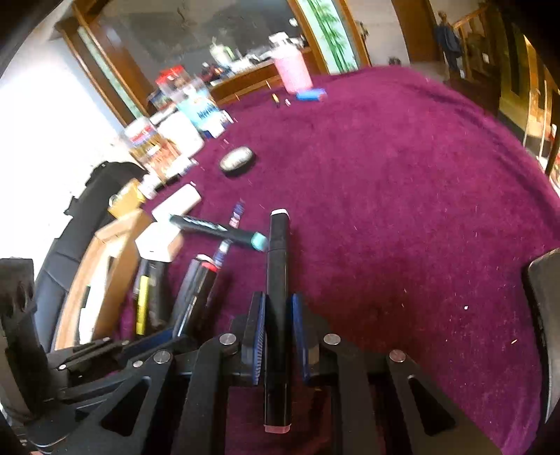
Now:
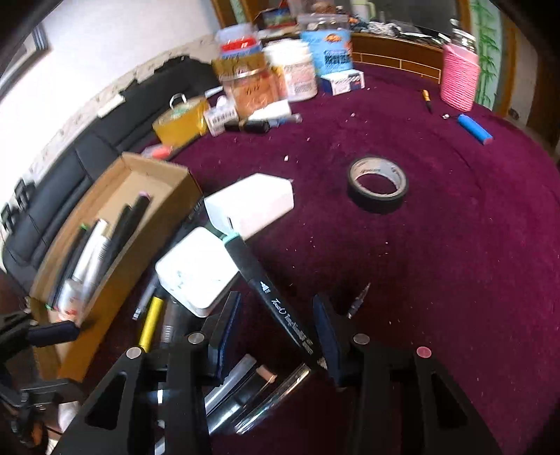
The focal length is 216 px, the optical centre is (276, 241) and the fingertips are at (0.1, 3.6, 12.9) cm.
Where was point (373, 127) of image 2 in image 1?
[238, 139]
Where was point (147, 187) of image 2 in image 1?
[119, 243]
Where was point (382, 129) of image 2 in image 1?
[243, 136]
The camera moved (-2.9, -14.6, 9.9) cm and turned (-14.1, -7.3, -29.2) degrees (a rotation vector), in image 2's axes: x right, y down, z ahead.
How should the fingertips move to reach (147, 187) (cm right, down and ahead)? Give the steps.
Match in image 1: (119, 243)
Lens distortion: too large to triangulate
Estimated depth ≈ 25.2 cm
Right of the camera ≈ -17.9 cm
Down from the camera ≈ -7.4 cm
Offset = (right, down, depth) - fingertips = (-17.9, -7.4, 25.2) - (0.1, 3.6, 12.9) = (-18.0, -11.0, 12.3) cm
Between the fingers? no
